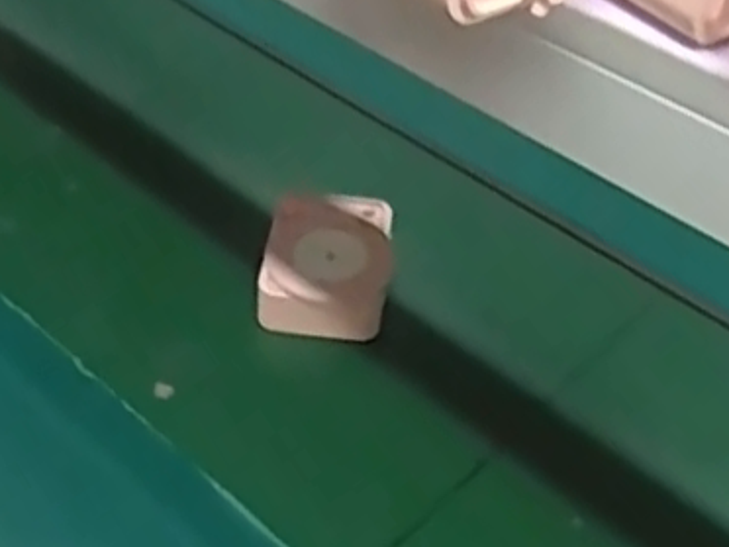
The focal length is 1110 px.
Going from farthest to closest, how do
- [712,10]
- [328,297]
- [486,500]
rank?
[328,297] → [486,500] → [712,10]

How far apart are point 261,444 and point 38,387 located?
176mm

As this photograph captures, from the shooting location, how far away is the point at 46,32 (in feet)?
4.682

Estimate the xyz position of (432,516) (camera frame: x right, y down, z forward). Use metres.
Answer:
(0.047, 0.170, 0.777)

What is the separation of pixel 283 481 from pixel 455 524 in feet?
0.414

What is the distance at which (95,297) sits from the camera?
0.915 meters

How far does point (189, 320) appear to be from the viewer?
877 mm

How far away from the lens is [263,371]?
2.781ft

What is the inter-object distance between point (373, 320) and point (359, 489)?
0.470 feet

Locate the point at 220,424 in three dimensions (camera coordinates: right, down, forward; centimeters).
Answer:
(-10.6, 11.1, 81.1)

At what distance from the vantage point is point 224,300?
0.889 metres

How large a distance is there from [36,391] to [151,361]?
8.8cm

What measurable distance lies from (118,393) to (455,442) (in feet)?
0.826

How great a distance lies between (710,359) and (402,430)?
305mm

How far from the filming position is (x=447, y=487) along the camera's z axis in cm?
79.4

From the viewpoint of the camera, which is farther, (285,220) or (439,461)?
(285,220)

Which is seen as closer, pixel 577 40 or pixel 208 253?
pixel 577 40

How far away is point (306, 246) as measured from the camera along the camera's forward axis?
878 mm

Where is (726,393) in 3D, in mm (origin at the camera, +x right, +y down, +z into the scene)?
(306, 102, 951)

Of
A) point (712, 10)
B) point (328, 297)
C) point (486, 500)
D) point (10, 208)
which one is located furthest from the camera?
point (10, 208)

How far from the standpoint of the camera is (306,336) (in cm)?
87.2

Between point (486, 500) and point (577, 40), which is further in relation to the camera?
point (486, 500)

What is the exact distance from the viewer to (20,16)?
1.425m
